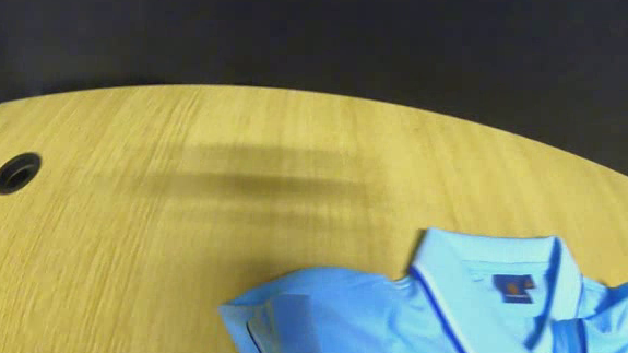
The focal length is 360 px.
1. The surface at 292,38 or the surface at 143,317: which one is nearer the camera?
surface at 143,317
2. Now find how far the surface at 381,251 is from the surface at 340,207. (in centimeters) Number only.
5.2
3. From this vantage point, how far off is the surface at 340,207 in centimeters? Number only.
27.1
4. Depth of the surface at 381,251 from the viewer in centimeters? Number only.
24.5
